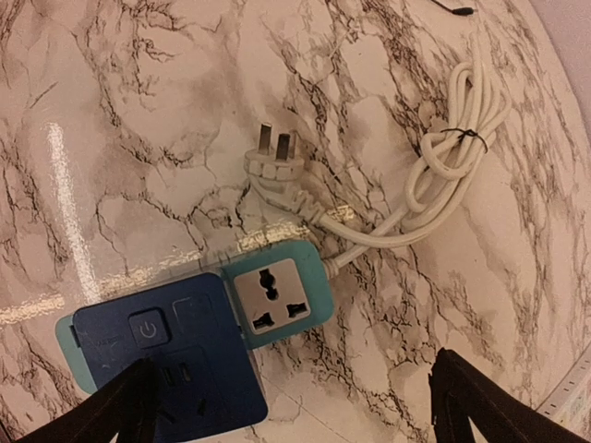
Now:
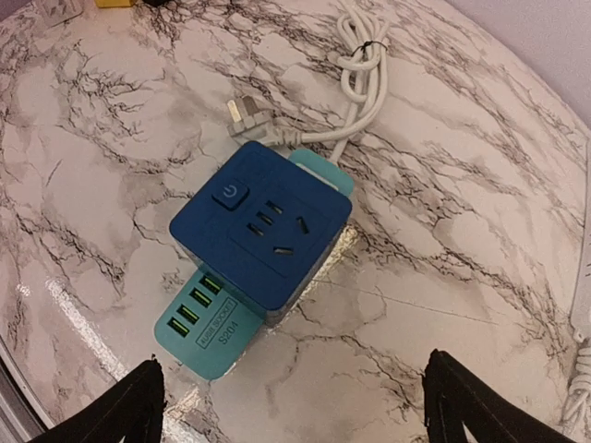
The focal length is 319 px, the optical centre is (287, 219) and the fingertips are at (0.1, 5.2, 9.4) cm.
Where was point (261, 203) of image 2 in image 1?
[175, 361]
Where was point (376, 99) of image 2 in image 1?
[434, 218]
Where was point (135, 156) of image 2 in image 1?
[131, 125]
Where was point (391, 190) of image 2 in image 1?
[381, 312]
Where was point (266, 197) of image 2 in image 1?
[183, 358]
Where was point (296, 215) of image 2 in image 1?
[202, 394]
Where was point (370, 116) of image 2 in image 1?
[413, 239]
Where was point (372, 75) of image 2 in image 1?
[448, 187]
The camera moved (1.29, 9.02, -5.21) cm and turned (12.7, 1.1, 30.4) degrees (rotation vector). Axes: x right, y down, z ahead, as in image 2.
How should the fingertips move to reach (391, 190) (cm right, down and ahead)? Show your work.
In image 1: (381, 312)
Lens distortion: small
Without the rotation = (381, 312) rotated by (-12.7, -1.1, -30.4) degrees = (437, 325)
Disparity in y = 325 - 190 = 135 px
Pixels from centre = 325 - 219 = 106 px
Depth = (focal length × move down - pixels from centre × move ahead) / disparity = (319 × 9.02 - 106 × (-5.21)) / 135 = (2877.38 - (-552.26)) / 135 = 3429.64 / 135 = 25.4 cm
Right of the camera ≈ 8.6 cm
Down from the camera ≈ -2.4 cm
From the fingertips = (right, down, depth) - fingertips = (8.6, -2.4, 25.4) - (0.1, 5.2, 9.4) = (8.5, -7.6, 16.0) cm
Would the fingertips close on that exact spot? no
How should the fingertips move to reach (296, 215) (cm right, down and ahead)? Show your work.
In image 1: (202, 394)
Lens distortion: too large to triangulate
Depth ≈ 13.1 cm
Right of the camera = (x - centre x) × depth / focal length = (296 - 287) × 13.1 / 319 = 0.4 cm
Down from the camera = (y - centre y) × depth / focal length = (215 - 219) × 13.1 / 319 = -0.2 cm
From the fingertips = (right, down, depth) - fingertips = (0.4, -0.2, 13.1) - (0.1, 5.2, 9.4) = (0.3, -5.4, 3.7) cm
Would the fingertips close on that exact spot? no
